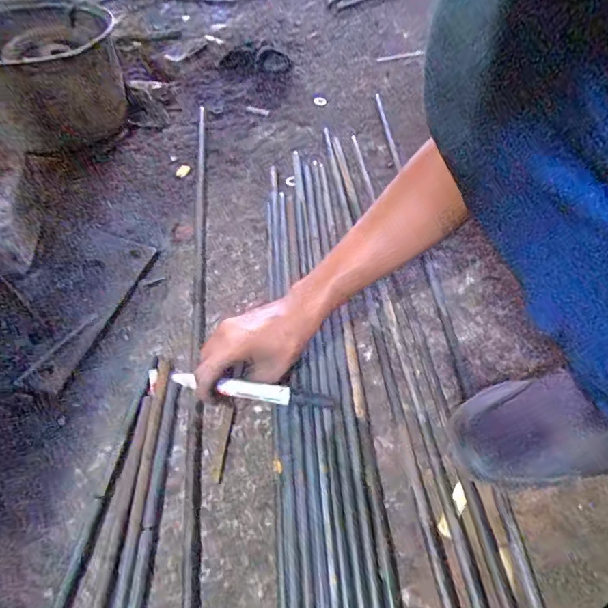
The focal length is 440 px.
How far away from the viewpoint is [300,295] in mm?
452

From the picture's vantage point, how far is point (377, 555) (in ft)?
1.260

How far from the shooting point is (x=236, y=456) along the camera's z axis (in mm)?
447

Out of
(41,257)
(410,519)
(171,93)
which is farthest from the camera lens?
(171,93)

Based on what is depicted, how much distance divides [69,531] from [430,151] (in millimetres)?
490

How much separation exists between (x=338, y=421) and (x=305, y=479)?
66mm

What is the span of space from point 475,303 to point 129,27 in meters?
0.931

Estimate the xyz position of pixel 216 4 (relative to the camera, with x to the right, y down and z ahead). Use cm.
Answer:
(-20.7, -71.1, 105.6)

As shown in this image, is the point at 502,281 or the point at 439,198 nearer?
the point at 439,198

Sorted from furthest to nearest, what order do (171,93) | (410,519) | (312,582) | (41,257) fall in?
(171,93) → (41,257) → (410,519) → (312,582)

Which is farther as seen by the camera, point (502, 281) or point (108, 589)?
point (502, 281)

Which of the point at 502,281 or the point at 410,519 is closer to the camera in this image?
the point at 410,519

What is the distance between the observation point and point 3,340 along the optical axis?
485 mm

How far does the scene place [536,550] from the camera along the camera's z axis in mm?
411

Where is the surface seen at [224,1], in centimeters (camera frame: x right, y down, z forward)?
(-18.9, -72.0, 105.8)

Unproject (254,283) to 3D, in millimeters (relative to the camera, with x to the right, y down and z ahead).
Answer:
(-63, -26, 570)

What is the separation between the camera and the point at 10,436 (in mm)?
448

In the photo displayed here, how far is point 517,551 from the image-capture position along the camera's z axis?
1.273 ft

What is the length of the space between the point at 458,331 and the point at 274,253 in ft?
0.815

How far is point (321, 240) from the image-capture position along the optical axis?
59.2 centimetres

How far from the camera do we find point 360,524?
0.396 m

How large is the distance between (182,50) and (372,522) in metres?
0.955

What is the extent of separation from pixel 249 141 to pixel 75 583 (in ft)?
2.051
